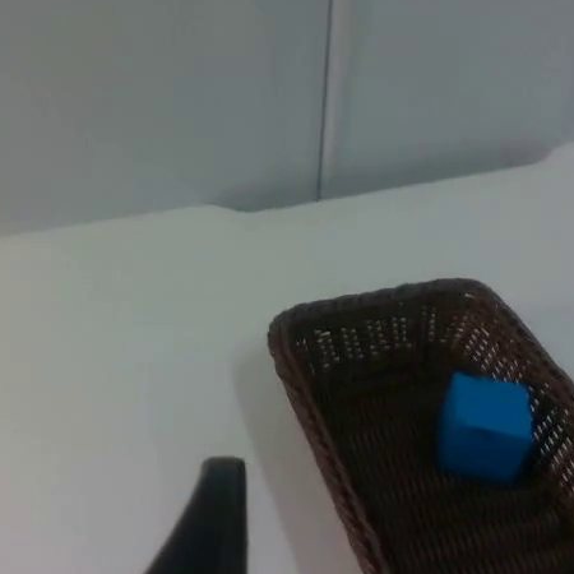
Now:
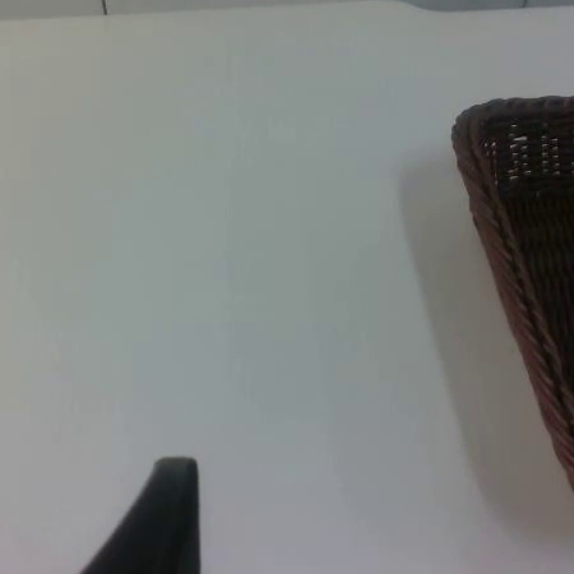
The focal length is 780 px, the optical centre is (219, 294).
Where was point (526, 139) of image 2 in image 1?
[329, 333]
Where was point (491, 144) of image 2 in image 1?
[302, 342]
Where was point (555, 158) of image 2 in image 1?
[356, 345]
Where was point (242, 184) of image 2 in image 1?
[93, 397]
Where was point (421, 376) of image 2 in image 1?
[272, 567]
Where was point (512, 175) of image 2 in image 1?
[324, 363]
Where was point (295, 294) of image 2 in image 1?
[151, 501]
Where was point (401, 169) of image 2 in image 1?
[233, 364]
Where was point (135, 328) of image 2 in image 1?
[3, 563]
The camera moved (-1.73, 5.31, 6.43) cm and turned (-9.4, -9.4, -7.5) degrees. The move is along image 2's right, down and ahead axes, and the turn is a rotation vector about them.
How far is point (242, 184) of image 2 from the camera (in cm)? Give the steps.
In image 1: (93, 397)
Lens distortion: small
Without the rotation = (93, 397) rotated by (9.4, 9.4, 7.5) degrees = (219, 259)
Parallax in y = 259 − 184 = 75 px
Pixels from centre = 259 − 294 = -35 px
Depth = (focal length × move down − pixels from centre × move ahead) ÷ parallax = (780 × 5.31 − (-35) × 6.43) ÷ 75 = (4141.8 − (-225.05)) ÷ 75 = 4366.85 ÷ 75 = 58.2 cm
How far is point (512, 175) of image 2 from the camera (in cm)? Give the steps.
In image 1: (324, 363)
Lens distortion: small
Without the rotation = (324, 363) rotated by (9.4, 9.4, 7.5) degrees = (456, 257)
Parallax in y = 257 − 175 = 82 px
Pixels from centre = 257 − 294 = -37 px
Depth = (focal length × move down − pixels from centre × move ahead) ÷ parallax = (780 × 5.31 − (-37) × 6.43) ÷ 82 = (4141.8 − (-237.91)) ÷ 82 = 4379.71 ÷ 82 = 53.4 cm
